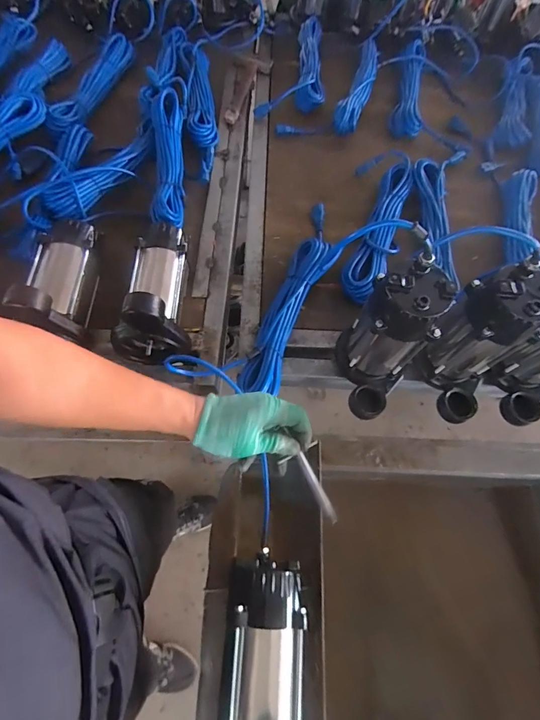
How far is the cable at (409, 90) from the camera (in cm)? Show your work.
Opposite edges: (414, 40), (410, 138)
Actual span ~ 25.4 cm
Span in the image = sqrt((414 - 410)**2 + (138 - 40)**2) = 98 px
Focal length ~ 380 px
Depth = focal length * actual span / span in the image = 380 * 25.4 / 98 = 98.5 cm
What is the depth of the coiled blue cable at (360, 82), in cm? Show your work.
Opposite edges: (375, 43), (337, 133)
Actual span ~ 24.8 cm
Span in the image = sqrt((375 - 337)**2 + (133 - 43)**2) = 98 px
Depth = focal length * actual span / span in the image = 380 * 24.8 / 98 = 96.2 cm
